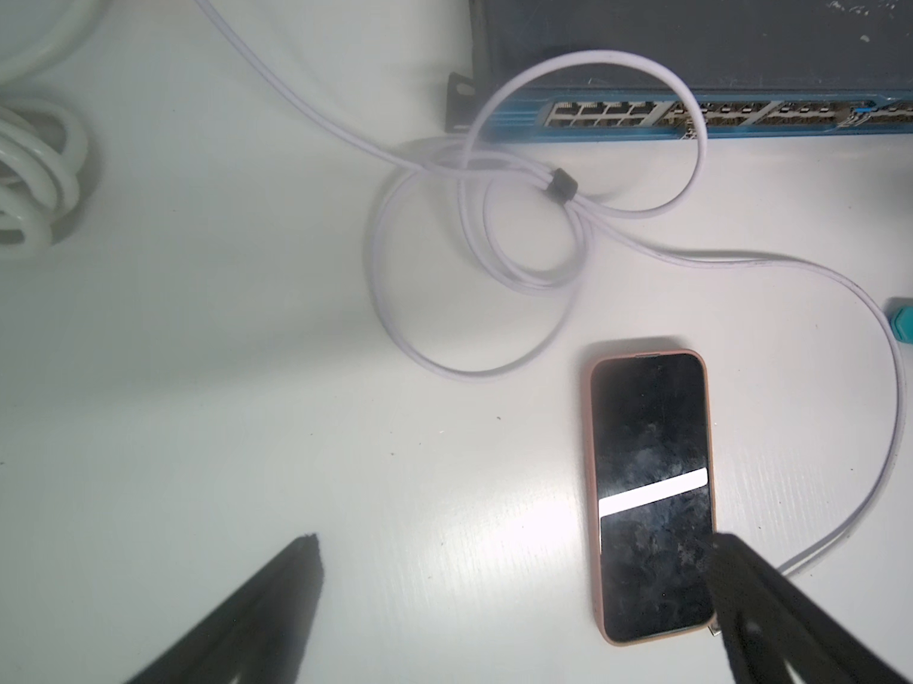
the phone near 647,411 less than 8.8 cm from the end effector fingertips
No.
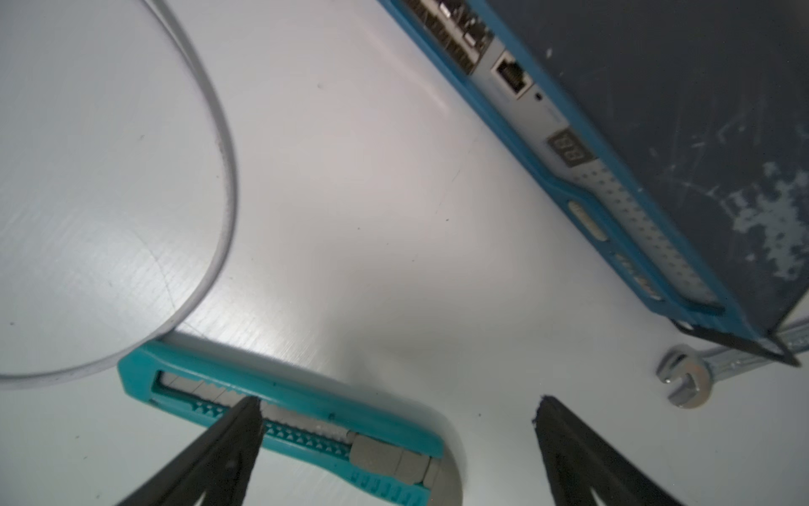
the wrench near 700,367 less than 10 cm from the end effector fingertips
No.
